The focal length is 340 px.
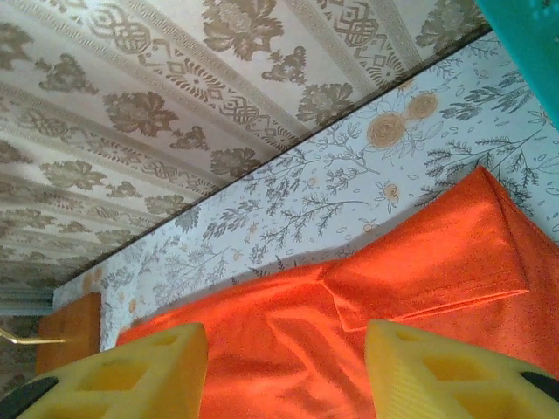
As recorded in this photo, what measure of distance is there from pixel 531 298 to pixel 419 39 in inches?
9.57

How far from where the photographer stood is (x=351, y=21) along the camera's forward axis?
290mm

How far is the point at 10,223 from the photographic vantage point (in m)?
0.486

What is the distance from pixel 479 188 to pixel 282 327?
233 mm

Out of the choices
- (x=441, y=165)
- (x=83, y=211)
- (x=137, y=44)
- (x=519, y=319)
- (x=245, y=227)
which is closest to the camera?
(x=519, y=319)

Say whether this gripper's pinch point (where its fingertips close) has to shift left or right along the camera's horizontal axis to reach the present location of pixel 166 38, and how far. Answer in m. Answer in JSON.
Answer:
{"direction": "left", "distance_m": 0.095}

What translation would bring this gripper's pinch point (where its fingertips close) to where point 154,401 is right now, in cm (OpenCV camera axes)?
(-2.3, -0.2, -3.4)

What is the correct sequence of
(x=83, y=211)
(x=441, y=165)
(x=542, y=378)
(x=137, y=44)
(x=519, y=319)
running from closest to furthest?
(x=542, y=378)
(x=519, y=319)
(x=137, y=44)
(x=441, y=165)
(x=83, y=211)

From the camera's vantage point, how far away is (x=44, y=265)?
64.1 cm

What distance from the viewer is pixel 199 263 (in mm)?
473

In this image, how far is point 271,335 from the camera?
370 mm

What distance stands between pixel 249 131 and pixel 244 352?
254mm

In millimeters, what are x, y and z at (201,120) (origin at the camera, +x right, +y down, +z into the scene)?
(-87, -96, 367)

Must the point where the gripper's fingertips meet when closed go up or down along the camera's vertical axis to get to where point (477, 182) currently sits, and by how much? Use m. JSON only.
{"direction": "up", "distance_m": 0.057}

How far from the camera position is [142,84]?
0.311 meters

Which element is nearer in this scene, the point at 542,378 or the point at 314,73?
the point at 542,378

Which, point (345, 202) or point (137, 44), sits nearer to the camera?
point (137, 44)

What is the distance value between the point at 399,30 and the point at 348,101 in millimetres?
90

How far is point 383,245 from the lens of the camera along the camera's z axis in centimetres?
30.2

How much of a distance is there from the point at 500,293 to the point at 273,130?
27.7 cm

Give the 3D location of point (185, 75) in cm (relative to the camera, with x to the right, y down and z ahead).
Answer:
(-8.8, -12.2, 31.0)

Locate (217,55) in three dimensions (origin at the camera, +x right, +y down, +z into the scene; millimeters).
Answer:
(-57, -135, 298)

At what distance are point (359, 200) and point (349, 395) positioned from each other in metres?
0.184

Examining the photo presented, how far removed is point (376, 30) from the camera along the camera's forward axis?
30.3 cm

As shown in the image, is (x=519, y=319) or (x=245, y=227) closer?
(x=519, y=319)

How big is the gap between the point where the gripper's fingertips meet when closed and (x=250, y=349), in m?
0.317

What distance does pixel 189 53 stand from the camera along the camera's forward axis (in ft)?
0.956
